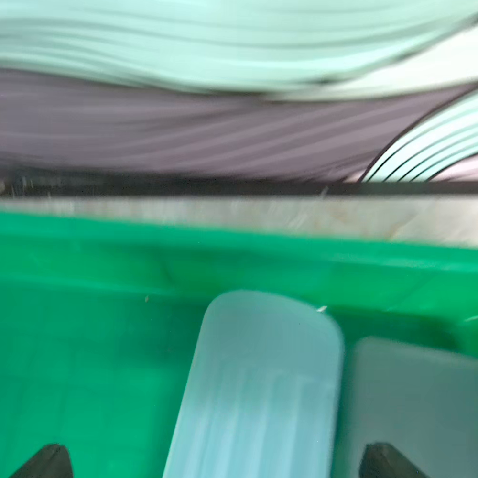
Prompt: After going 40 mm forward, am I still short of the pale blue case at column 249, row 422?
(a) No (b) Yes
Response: (b)

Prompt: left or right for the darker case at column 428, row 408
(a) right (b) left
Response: (a)

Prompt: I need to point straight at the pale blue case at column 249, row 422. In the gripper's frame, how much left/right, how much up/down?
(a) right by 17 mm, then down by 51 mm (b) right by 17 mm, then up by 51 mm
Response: (a)

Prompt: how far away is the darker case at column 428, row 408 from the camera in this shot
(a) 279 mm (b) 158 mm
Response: (b)

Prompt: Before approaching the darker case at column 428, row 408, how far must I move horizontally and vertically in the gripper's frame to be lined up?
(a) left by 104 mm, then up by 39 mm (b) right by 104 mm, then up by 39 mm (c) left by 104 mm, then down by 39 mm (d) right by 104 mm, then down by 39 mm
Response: (d)

